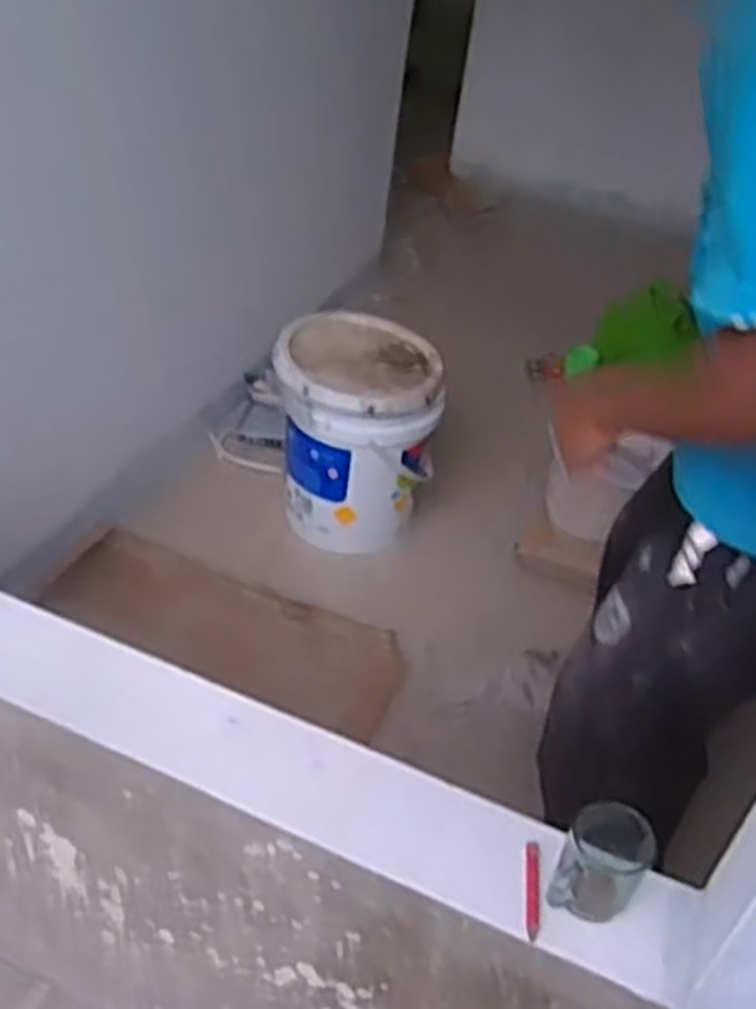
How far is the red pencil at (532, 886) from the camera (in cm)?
89.3
